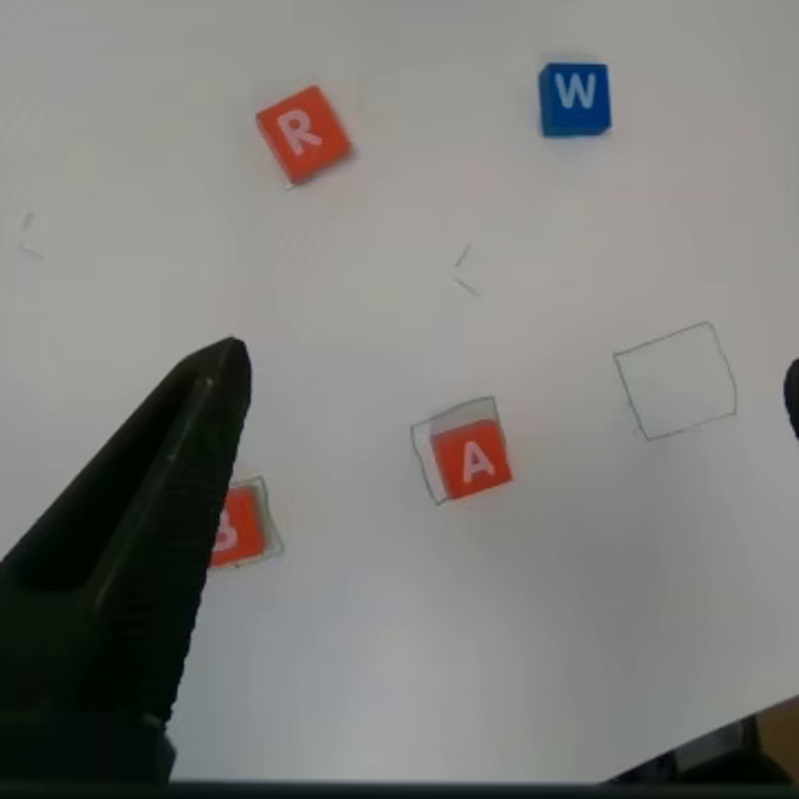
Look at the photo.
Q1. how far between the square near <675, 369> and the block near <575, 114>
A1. approximately 13.4cm

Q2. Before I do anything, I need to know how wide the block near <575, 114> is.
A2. approximately 3.3cm

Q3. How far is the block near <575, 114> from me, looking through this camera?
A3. approximately 33.1cm

